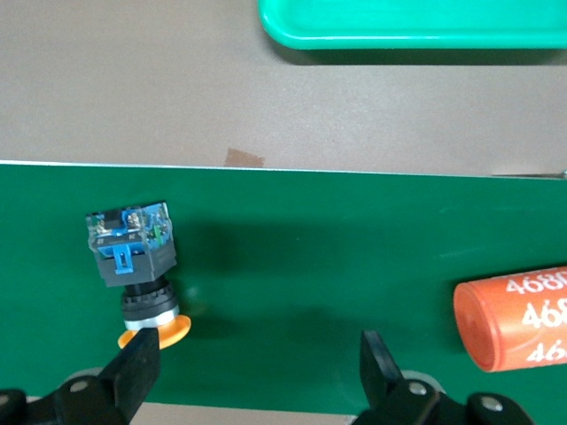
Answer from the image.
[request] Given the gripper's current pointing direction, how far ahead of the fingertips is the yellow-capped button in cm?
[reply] 1.8cm
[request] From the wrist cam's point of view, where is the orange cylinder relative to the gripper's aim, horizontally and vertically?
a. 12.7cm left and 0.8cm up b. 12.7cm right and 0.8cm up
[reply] b.
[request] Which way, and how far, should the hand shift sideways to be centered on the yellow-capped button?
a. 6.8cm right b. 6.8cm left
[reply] b.
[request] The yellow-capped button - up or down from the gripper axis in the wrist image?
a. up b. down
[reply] a.
